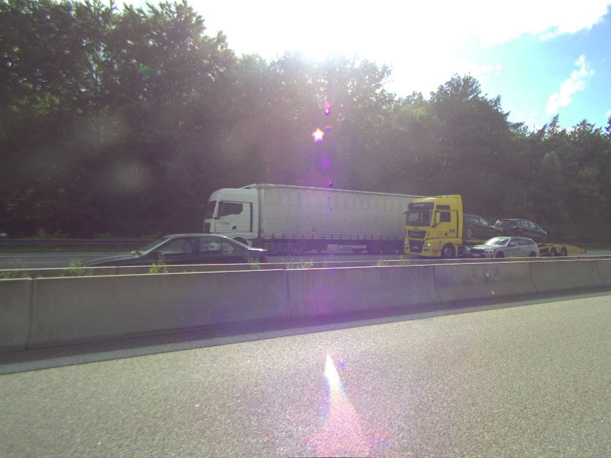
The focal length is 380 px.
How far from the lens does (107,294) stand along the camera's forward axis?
532 cm

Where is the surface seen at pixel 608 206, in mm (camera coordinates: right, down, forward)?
(57976, -4158, 68318)

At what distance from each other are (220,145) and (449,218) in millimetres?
24264

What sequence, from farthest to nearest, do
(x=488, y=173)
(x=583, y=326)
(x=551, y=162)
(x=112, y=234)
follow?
1. (x=488, y=173)
2. (x=551, y=162)
3. (x=112, y=234)
4. (x=583, y=326)

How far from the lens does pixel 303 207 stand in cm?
2270

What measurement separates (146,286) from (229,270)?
1218 millimetres

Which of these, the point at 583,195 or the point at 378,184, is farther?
the point at 583,195

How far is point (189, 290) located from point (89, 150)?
33.4 metres

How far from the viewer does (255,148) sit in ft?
129

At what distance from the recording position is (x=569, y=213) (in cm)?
6169

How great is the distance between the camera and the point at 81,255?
61.5 feet

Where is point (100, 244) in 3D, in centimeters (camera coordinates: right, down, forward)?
(-1260, 94, 2413)

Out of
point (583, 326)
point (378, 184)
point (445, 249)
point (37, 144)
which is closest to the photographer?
point (583, 326)

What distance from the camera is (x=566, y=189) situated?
62111 mm

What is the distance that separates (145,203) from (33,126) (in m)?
8.93

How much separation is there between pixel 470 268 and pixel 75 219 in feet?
116

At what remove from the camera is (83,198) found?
3179cm

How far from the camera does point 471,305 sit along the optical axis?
24.5ft

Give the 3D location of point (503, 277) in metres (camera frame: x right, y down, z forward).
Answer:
(5.04, 1.18, 9.22)

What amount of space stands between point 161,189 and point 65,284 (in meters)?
31.6

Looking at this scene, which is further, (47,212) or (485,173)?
(485,173)

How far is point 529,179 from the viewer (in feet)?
202
